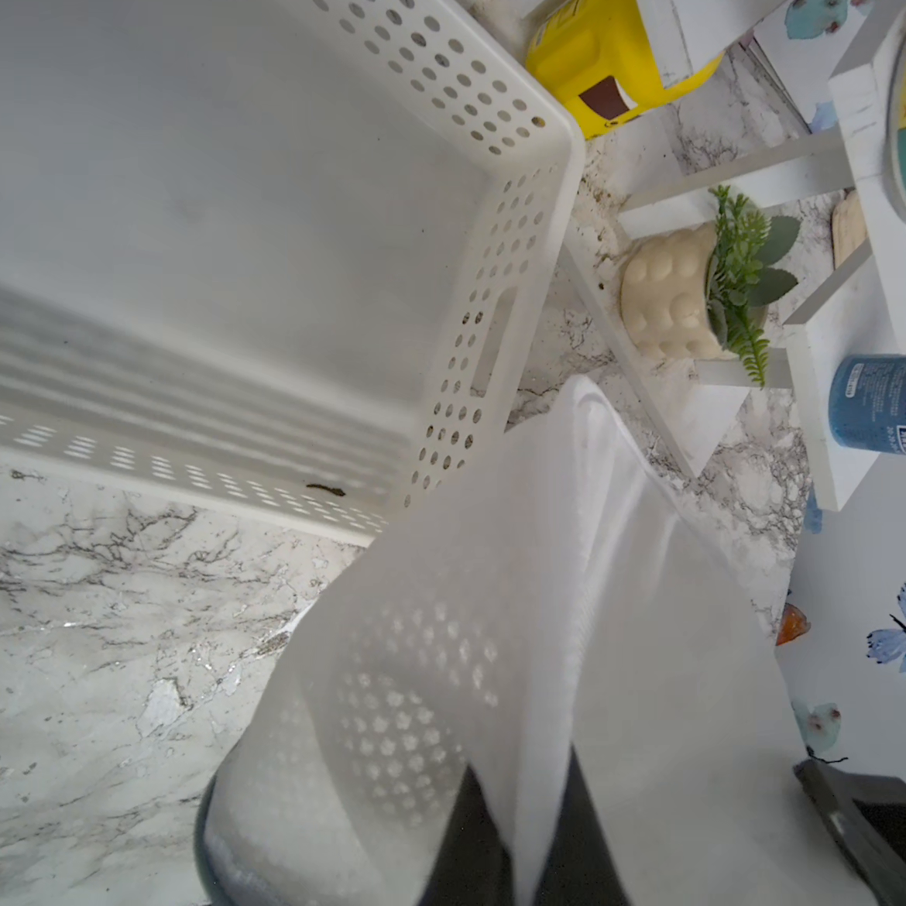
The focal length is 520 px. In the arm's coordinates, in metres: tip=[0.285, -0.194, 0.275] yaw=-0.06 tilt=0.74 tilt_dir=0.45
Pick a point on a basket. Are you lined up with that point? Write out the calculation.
Basket: pixel (166, 226)
Spot straight below the gripper: (234, 495)
Gap right in the picture ~ -0.022 m
Gap up in the picture ~ 0.133 m
Picture right, in the arm's axes = (cos(yaw), sin(yaw)) = (cos(-0.06), sin(-0.06)) = (0.998, -0.060)
Picture up, in the arm's axes = (-sin(yaw), cos(yaw)) = (0.060, 0.998)
Move = gap right * picture right + gap up * picture up = -0.022 * (0.998, -0.060) + 0.133 * (0.060, 0.998) = (-0.014, 0.134) m
New position = tip + move = (0.285, -0.194) + (-0.014, 0.134) = (0.271, -0.060) m
Length of the move = sqrt((-0.014)**2 + 0.134**2) = 0.135 m
Lined up (within 0.02 m)? 0.135 >= 0.02, so no
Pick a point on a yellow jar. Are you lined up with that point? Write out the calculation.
Yellow jar: pixel (589, 59)
Spot straight below the gripper: (234, 495)
Gap right in the picture ~ 0.181 m
Gap up in the picture ~ 0.230 m
Picture right, in the arm's axes = (cos(yaw), sin(yaw)) = (cos(-0.06), sin(-0.06)) = (0.998, -0.060)
Picture up, in the arm's axes = (-sin(yaw), cos(yaw)) = (0.060, 0.998)
Move = gap right * picture right + gap up * picture up = 0.181 * (0.998, -0.060) + 0.230 * (0.060, 0.998) = (0.194, 0.219) m
New position = tip + move = (0.285, -0.194) + (0.194, 0.219) = (0.479, 0.025) m
Length of the move = sqrt(0.194**2 + 0.219**2) = 0.293 m
Lined up (within 0.02 m)? 0.293 >= 0.02, so no
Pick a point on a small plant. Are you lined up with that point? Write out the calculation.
Small plant: pixel (744, 281)
Spot straight below the gripper: (234, 495)
Gap right in the picture ~ 0.297 m
Gap up in the picture ~ 0.121 m
Picture right, in the arm's axes = (cos(yaw), sin(yaw)) = (cos(-0.06), sin(-0.06)) = (0.998, -0.060)
Picture up, in the arm's axes = (-sin(yaw), cos(yaw)) = (0.060, 0.998)
Move = gap right * picture right + gap up * picture up = 0.297 * (0.998, -0.060) + 0.121 * (0.060, 0.998) = (0.304, 0.103) m
New position = tip + move = (0.285, -0.194) + (0.304, 0.103) = (0.589, -0.091) m
Length of the move = sqrt(0.304**2 + 0.103**2) = 0.321 m
Lined up (within 0.02 m)? 0.321 >= 0.02, so no
